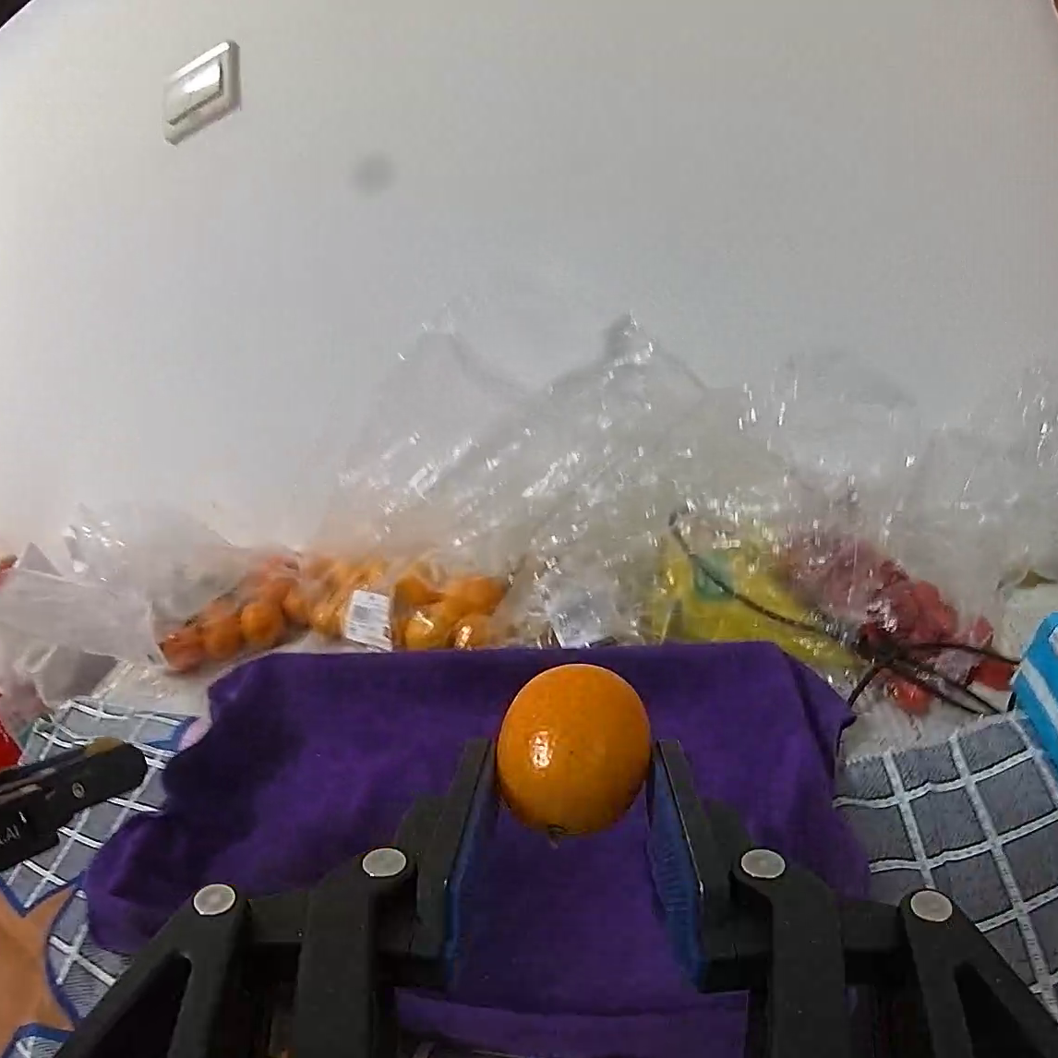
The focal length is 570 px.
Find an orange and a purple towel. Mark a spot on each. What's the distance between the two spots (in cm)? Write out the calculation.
Orange: pixel (574, 731), depth ≈ 10.7 cm
Purple towel: pixel (308, 768), depth ≈ 30.2 cm
Difference in the image plane ≈ 17.1 cm
Depth difference = 30.2 - 10.7 = 19.5 cm
Total distance = sqrt(difference in the image plane^2 + depth difference^2) = sqrt(17.1^2 + 19.5^2) = 25.9 cm
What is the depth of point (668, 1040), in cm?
14.0
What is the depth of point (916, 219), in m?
0.281
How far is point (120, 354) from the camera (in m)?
0.391
